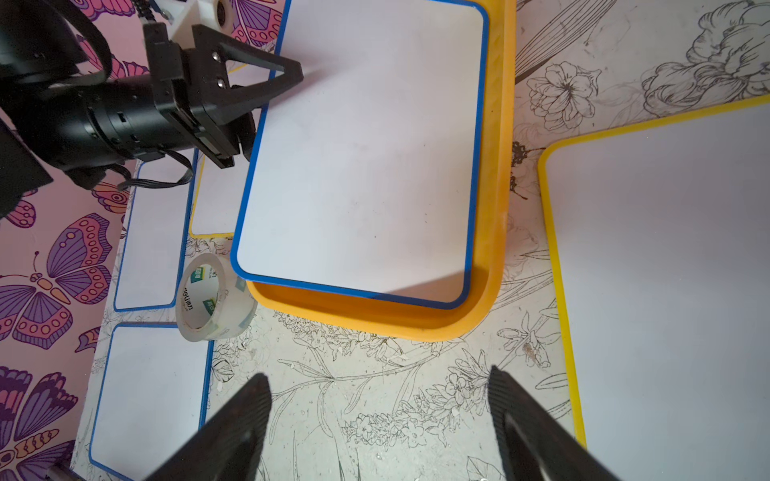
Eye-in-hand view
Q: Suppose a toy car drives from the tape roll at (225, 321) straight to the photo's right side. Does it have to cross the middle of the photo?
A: Yes
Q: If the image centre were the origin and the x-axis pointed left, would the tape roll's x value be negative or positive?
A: Positive
